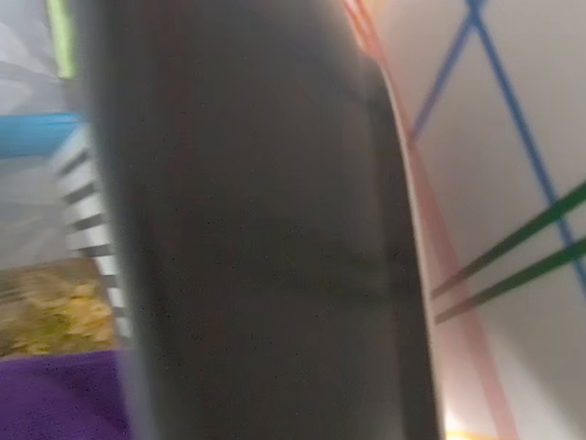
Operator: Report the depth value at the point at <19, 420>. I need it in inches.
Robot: 7.2 inches
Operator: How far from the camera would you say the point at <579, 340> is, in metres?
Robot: 0.089 metres
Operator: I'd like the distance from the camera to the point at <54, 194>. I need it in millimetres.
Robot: 697 millimetres
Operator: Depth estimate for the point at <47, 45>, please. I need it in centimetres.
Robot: 70.3 centimetres
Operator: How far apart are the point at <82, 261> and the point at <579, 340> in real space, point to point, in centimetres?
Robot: 58.9 centimetres
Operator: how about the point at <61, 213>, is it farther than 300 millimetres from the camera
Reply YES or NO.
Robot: YES
